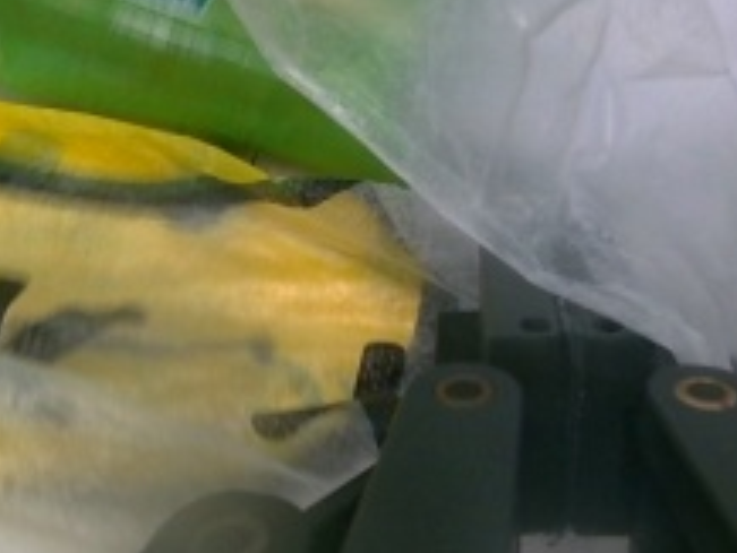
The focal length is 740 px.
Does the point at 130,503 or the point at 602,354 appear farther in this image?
the point at 130,503

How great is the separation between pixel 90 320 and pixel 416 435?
5.8cm

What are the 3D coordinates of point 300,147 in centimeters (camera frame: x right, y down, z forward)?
(-1.0, -2.0, 11.3)

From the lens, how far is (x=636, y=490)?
2.93 inches

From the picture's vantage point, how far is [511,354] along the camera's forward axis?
79 mm

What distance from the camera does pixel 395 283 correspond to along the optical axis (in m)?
0.10

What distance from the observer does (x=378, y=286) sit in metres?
0.10

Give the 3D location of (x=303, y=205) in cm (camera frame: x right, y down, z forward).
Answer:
(-0.9, -1.0, 10.8)

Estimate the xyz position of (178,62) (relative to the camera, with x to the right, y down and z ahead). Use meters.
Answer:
(-0.028, -0.032, 0.113)

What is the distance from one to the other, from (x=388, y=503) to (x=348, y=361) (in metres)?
0.04

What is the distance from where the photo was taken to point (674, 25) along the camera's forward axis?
11.8cm

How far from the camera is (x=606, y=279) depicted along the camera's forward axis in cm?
9.1

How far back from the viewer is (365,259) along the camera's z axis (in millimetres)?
103

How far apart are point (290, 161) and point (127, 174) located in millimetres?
24

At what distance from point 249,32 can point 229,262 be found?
0.120 ft

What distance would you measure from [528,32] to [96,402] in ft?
0.28

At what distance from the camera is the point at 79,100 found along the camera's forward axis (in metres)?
0.12

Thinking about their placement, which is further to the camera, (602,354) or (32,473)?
(32,473)

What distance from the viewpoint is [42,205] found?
0.11 meters

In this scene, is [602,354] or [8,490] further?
[8,490]

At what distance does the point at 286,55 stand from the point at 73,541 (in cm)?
7.2
